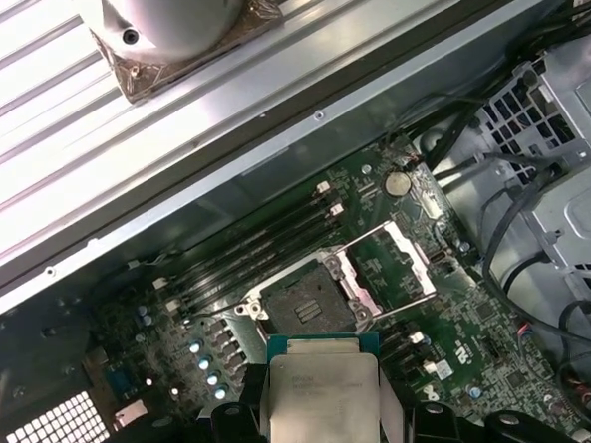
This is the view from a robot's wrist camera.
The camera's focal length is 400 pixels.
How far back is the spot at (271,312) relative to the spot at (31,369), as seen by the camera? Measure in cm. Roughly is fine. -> Approx. 9 cm.
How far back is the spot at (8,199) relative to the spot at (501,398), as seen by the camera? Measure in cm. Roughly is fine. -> Approx. 6 cm.
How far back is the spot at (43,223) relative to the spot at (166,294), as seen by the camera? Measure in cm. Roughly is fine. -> Approx. 5 cm.
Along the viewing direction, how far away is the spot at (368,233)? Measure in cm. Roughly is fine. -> Approx. 32 cm.
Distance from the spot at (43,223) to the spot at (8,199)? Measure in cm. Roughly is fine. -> Approx. 4 cm.
